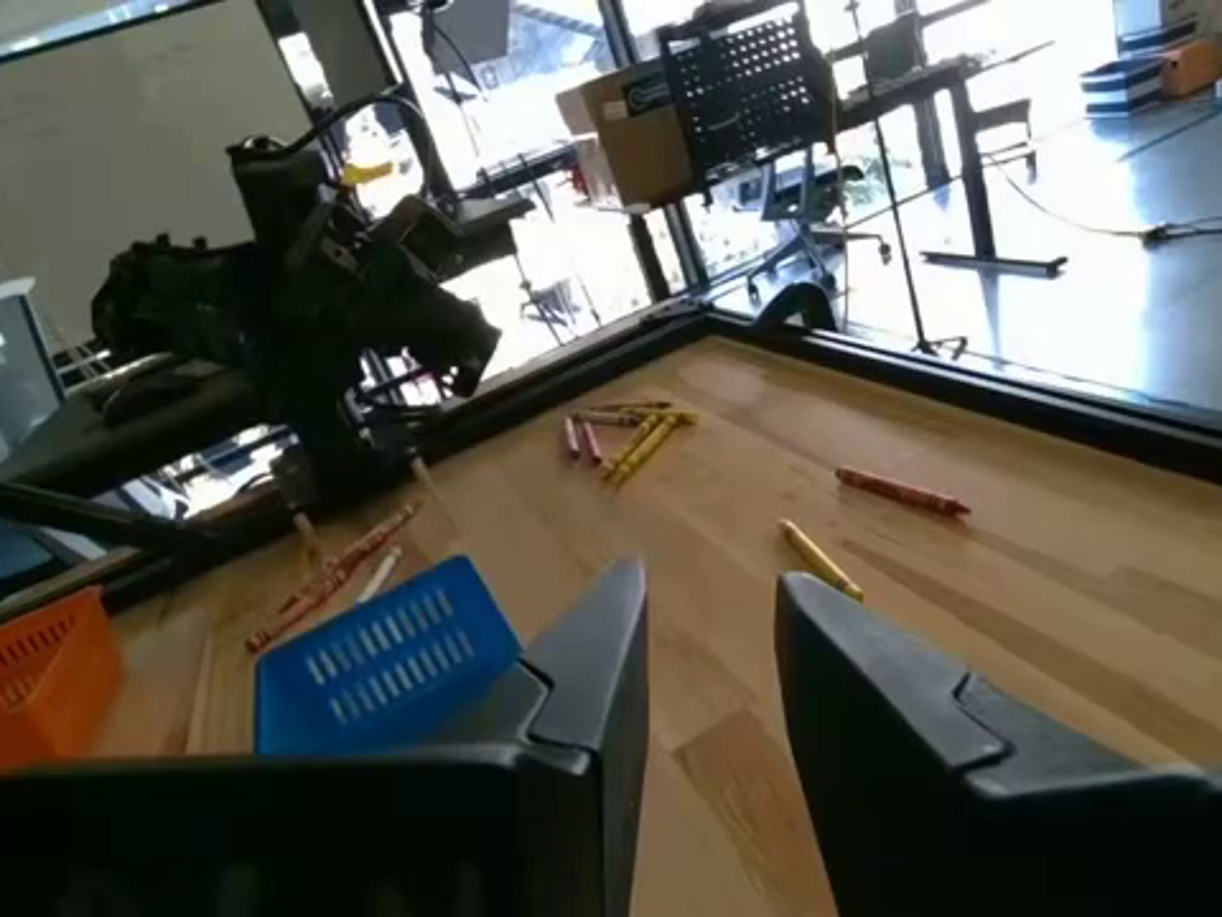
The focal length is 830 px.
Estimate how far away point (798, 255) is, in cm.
393.5
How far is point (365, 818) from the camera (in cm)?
3.6
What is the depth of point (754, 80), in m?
2.372
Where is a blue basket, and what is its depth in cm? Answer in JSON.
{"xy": [365, 683], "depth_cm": 42.1}
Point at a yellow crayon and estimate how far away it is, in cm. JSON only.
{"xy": [670, 424], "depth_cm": 64.5}
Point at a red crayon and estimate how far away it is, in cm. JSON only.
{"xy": [879, 485], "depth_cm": 47.0}
